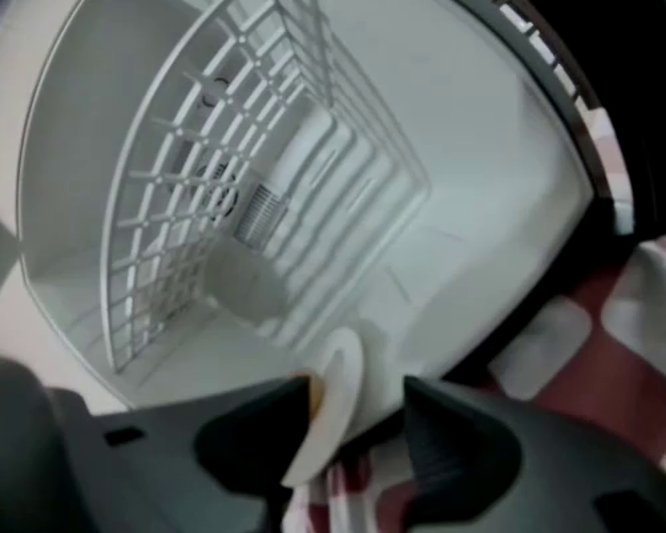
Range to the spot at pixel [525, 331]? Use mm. About 98 mm from the camera.
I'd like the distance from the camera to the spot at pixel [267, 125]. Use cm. Roughly 19.4 cm.
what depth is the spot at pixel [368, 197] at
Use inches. The spot at pixel [368, 197] sits about 10.4 in away.
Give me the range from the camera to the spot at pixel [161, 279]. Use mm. Approximately 183 mm.
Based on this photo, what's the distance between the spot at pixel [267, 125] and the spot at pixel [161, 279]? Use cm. Best guess: 20.0 cm.
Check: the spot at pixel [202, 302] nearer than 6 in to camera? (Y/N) N
